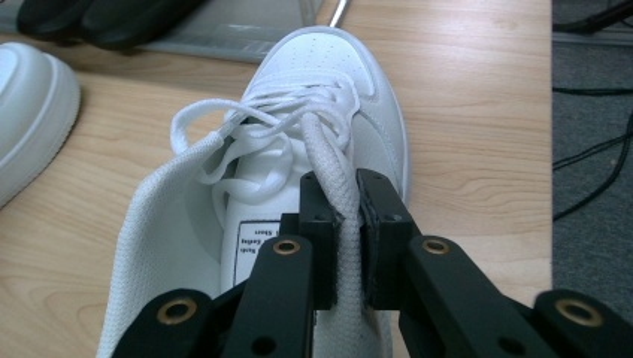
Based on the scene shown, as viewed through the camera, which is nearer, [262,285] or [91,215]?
[262,285]

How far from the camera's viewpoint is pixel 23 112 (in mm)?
258

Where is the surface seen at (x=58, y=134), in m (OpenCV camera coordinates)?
(-0.226, -0.038, 0.283)

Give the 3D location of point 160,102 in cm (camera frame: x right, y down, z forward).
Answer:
(-14.3, -7.0, 29.7)

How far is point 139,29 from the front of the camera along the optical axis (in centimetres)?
30.4

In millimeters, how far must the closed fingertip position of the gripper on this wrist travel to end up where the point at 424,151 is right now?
140

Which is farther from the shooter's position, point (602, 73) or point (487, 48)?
point (602, 73)

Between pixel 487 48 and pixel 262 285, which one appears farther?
pixel 487 48

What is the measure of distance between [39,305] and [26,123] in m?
0.14

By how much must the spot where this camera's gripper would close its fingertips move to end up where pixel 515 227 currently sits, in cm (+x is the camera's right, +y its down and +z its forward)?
(11.3, 2.3, 8.5)

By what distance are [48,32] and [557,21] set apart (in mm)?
1426

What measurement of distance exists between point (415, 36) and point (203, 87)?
7.73 inches

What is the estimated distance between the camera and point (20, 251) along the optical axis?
0.24 metres

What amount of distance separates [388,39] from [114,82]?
0.884 ft

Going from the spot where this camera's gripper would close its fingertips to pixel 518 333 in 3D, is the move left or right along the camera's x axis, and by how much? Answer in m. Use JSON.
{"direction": "right", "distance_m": 0.022}

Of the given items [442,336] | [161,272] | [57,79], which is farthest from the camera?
[57,79]

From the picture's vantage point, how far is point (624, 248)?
2.640 feet

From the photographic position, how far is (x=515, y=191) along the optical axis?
0.683 feet

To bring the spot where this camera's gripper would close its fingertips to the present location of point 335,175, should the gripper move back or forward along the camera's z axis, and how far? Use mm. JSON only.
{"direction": "back", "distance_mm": 21}

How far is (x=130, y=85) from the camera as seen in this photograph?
31.4 centimetres

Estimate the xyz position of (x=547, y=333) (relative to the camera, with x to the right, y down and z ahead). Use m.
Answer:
(0.039, 0.026, 0.055)

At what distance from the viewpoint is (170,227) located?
11.3cm

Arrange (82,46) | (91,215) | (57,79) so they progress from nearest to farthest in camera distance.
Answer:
(91,215) < (57,79) < (82,46)

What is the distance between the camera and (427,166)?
22.5cm

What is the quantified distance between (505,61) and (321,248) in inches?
10.20

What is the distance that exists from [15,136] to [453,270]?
1.085ft

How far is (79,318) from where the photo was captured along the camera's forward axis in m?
0.21
